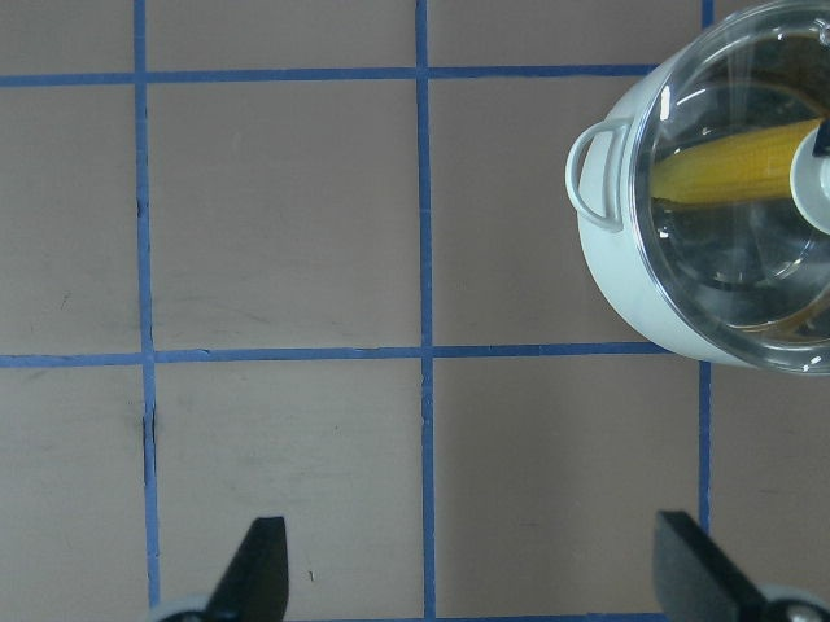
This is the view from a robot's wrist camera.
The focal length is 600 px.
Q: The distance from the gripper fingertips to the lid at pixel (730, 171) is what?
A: 37.2 cm
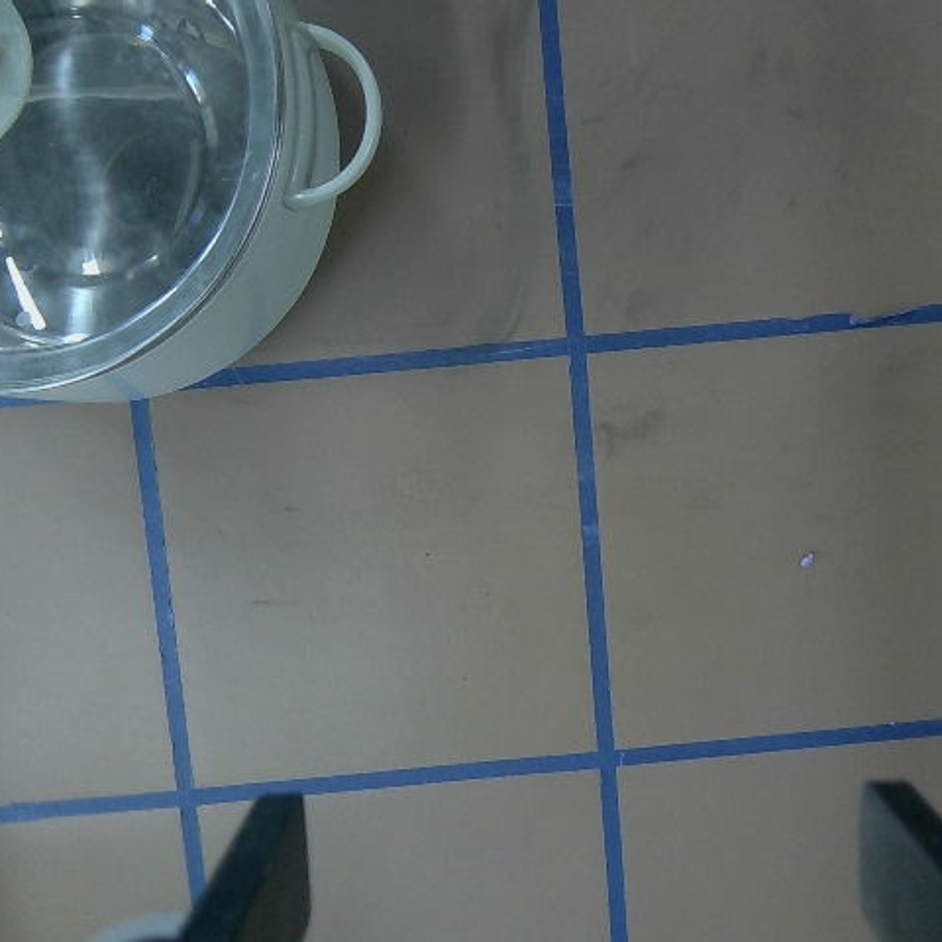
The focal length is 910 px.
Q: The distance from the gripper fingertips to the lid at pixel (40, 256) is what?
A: 40.4 cm
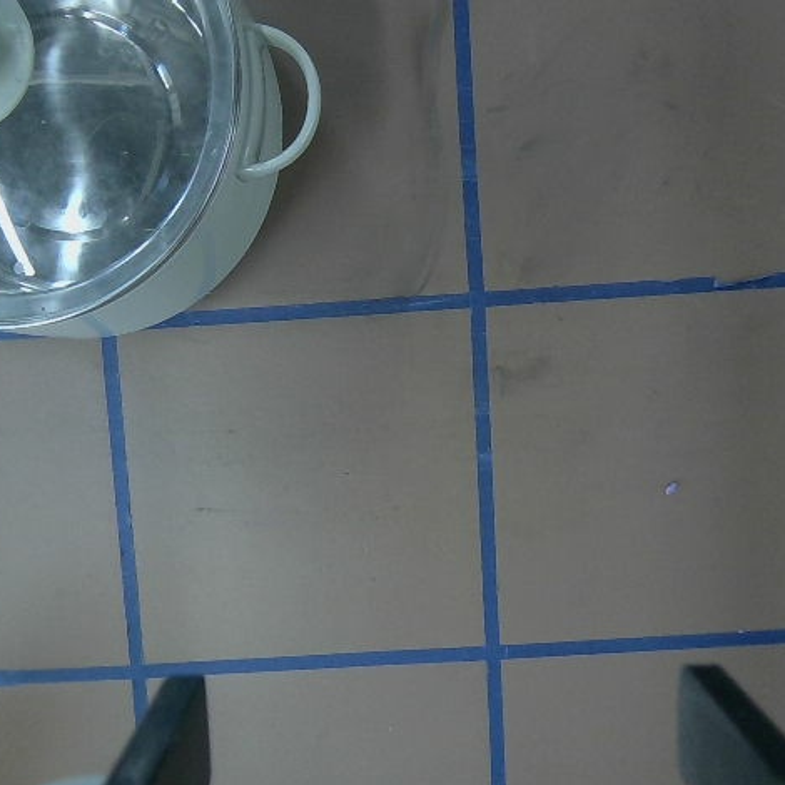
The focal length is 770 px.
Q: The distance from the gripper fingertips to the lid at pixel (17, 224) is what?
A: 37.4 cm
